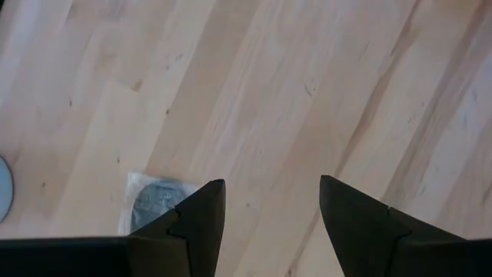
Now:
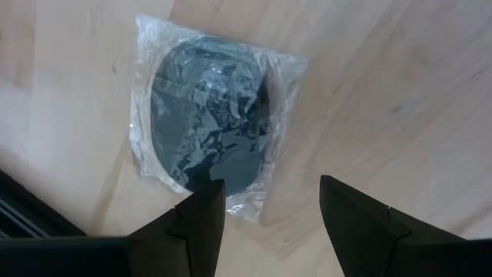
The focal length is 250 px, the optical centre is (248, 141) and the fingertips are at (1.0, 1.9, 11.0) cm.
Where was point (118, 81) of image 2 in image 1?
[113, 205]
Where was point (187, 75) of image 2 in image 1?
[151, 198]
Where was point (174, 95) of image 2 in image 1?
[144, 209]
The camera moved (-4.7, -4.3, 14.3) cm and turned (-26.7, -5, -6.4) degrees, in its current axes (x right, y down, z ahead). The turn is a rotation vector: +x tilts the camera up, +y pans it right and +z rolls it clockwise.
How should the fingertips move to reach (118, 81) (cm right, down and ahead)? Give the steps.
In image 1: (113, 205)
Lens distortion: small
Corrected for the turn = (113, 205) rotated by (26.7, 5, 6.4) degrees = (140, 72)
Disparity in x = 140 - 118 = 22 px
Pixels from centre = 140 - 248 = -108 px
Depth = (focal length * move right - pixels from centre * move ahead) / disparity = (250 * (-4.7) - (-108) * 14.3) / 22 = (-1175 - (-1544.4)) / 22 = 369.4 / 22 = 16.8 cm
Right of the camera = (x - centre x) * depth / focal length = (118 - 248) * 16.8 / 250 = -8.7 cm
Down from the camera = (y - centre y) * depth / focal length = (81 - 141) * 16.8 / 250 = -4.0 cm
Offset = (right, down, depth) - fingertips = (-8.7, -4.0, 16.8) - (1.0, 1.9, 11.0) = (-9.7, -5.9, 5.8) cm
Would closing now pinch that exact spot? no
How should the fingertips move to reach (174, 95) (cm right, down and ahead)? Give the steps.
In image 1: (144, 209)
Lens distortion: small, but the point shifts too little to triangulate reliably
Depth ≈ 14.4 cm
Right of the camera = (x - centre x) * depth / focal length = (174 - 248) * 14.4 / 250 = -4.3 cm
Down from the camera = (y - centre y) * depth / focal length = (95 - 141) * 14.4 / 250 = -2.6 cm
Offset = (right, down, depth) - fingertips = (-4.3, -2.6, 14.4) - (1.0, 1.9, 11.0) = (-5.3, -4.5, 3.4) cm
Would closing now pinch that exact spot? no
